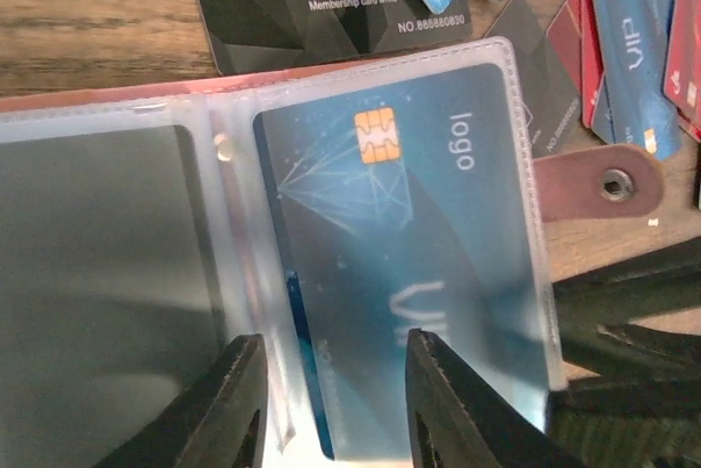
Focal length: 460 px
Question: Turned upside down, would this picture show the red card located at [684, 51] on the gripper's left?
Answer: yes

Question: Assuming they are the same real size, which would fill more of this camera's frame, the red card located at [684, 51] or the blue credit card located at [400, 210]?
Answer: the blue credit card

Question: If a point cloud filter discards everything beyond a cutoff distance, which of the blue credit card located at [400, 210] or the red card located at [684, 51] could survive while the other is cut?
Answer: the blue credit card

